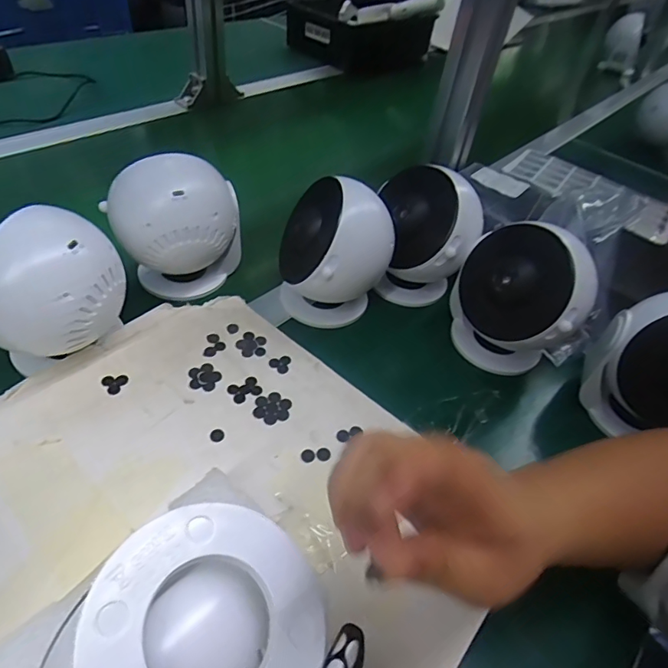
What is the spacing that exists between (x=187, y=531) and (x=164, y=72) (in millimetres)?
1092

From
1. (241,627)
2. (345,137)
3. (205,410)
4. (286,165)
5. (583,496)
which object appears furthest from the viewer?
(286,165)

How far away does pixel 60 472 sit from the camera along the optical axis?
32.5 centimetres

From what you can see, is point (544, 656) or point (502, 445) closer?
point (544, 656)

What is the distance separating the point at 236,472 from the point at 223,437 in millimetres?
32

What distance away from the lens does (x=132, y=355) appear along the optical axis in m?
0.397

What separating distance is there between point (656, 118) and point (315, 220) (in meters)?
0.833

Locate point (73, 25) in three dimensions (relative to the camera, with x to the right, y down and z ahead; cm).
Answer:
(-54.8, -65.0, 101.1)

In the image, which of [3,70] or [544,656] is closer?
[544,656]

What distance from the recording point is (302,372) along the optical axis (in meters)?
0.408

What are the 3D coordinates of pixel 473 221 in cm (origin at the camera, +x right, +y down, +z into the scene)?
(12.6, -10.2, 43.3)

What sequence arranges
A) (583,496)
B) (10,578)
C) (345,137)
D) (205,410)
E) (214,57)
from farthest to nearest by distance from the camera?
(345,137) → (214,57) → (205,410) → (10,578) → (583,496)

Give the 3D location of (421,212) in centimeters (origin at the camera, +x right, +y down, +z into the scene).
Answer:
(8.1, -11.2, 44.4)

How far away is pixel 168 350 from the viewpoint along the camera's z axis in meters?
0.407

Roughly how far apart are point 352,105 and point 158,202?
1180 millimetres

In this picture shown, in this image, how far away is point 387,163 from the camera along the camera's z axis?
1.433 m

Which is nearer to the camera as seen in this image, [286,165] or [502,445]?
[502,445]

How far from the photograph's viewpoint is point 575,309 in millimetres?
372

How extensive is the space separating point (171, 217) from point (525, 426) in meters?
0.341

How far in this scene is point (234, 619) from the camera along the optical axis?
0.615 ft

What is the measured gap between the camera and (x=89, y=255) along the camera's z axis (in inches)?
13.18

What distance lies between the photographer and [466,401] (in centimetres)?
40.9

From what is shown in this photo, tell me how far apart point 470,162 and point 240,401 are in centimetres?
40.0
